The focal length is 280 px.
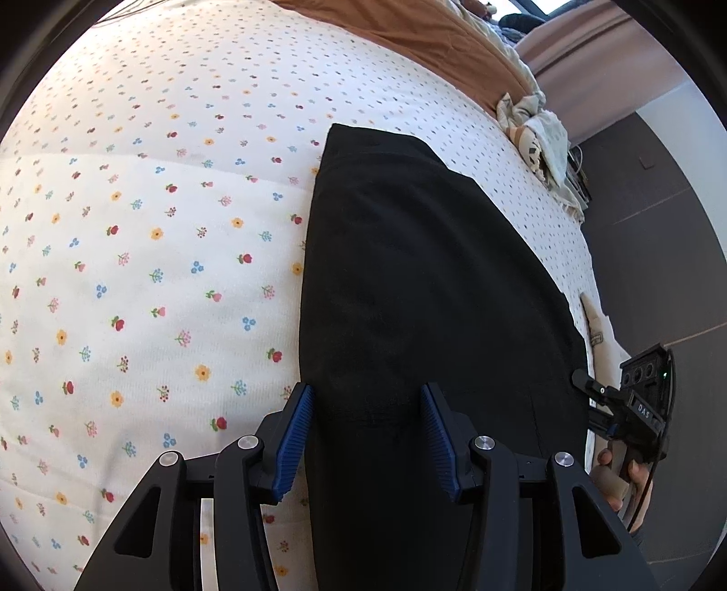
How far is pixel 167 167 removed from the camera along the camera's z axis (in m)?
0.13

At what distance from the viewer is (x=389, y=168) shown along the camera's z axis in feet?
0.60

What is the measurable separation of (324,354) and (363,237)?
0.220 feet

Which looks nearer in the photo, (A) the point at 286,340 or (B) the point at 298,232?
(A) the point at 286,340

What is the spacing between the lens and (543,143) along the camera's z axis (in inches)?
18.05

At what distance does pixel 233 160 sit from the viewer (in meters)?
0.16

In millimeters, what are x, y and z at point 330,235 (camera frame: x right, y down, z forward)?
(-20, -45, 149)

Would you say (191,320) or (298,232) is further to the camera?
(298,232)

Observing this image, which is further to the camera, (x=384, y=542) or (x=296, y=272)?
(x=296, y=272)

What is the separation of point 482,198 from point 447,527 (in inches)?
9.59

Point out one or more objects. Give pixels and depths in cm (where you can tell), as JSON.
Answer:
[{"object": "crumpled pale cloth", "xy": [540, 136], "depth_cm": 45.7}, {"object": "black garment", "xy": [422, 291], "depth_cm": 15.9}, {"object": "floral bedsheet", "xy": [150, 254], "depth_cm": 11.3}, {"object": "brown blanket", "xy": [432, 36]}]

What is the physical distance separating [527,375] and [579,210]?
738 millimetres

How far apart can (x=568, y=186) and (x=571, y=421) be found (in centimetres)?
148.0

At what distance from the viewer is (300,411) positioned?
0.10 m

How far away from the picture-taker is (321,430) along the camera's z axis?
0.387 feet

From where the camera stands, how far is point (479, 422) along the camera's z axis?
0.523 ft

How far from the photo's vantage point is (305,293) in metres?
0.14

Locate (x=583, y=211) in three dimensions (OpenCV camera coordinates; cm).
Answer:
(133.8, -65.4, 124.6)
